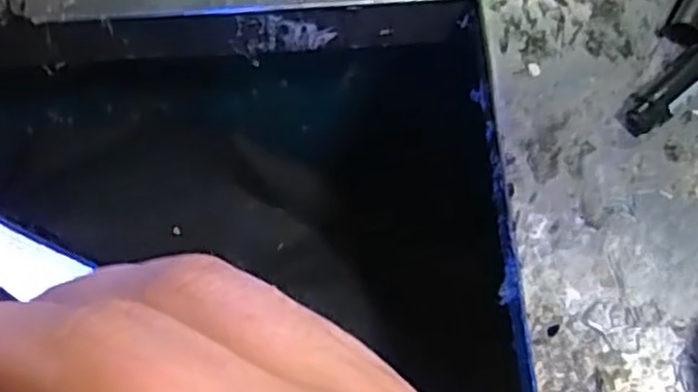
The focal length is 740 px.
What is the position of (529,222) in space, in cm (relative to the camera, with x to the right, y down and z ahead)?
(8.0, 1.2, 33.1)

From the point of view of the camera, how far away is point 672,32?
0.36 meters

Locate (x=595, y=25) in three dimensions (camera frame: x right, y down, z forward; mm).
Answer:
(119, -82, 367)

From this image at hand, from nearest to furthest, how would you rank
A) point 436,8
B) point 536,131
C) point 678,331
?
point 678,331
point 536,131
point 436,8

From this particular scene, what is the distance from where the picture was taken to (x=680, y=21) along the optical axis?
35.0 centimetres

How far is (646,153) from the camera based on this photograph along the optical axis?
343 millimetres

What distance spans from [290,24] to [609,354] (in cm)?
22.1

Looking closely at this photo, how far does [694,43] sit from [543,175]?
9.5cm

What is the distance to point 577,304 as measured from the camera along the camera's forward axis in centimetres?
32.1

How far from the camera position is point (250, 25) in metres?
0.39

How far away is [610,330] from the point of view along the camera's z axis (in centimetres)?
31.7

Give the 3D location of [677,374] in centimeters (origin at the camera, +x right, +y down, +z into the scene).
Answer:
(13.8, 7.5, 31.1)

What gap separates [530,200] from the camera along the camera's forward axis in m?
0.33

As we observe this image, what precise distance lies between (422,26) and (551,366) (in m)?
0.19

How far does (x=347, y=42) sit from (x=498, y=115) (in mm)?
97

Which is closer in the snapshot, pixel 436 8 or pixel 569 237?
pixel 569 237

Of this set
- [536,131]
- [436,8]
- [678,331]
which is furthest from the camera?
[436,8]

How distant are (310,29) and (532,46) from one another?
0.11 metres

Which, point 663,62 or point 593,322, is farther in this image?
point 663,62

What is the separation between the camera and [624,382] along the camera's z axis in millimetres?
310

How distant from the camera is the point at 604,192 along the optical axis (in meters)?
0.34

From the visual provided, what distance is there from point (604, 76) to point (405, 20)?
10.3 centimetres
